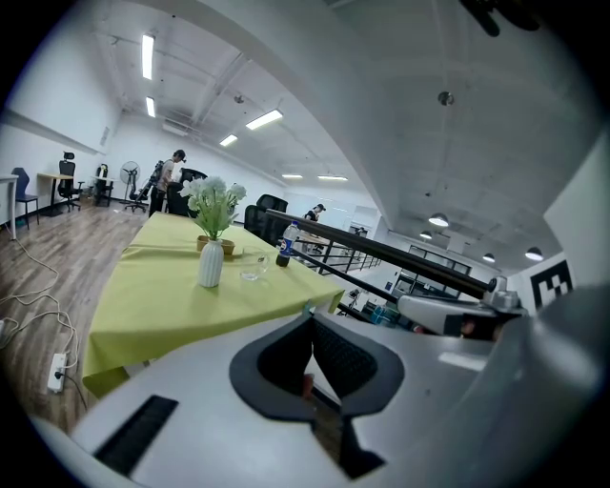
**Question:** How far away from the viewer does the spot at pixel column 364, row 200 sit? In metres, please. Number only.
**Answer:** 5.1

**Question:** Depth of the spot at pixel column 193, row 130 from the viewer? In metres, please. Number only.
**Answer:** 3.5

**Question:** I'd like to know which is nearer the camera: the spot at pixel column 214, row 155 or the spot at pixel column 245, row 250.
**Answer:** spot at pixel column 245, row 250

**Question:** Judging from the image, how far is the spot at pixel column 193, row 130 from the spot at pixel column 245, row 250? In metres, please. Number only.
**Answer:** 6.3

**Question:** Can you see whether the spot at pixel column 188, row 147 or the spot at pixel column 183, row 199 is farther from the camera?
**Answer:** spot at pixel column 188, row 147

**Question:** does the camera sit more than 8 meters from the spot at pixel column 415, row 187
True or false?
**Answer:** false

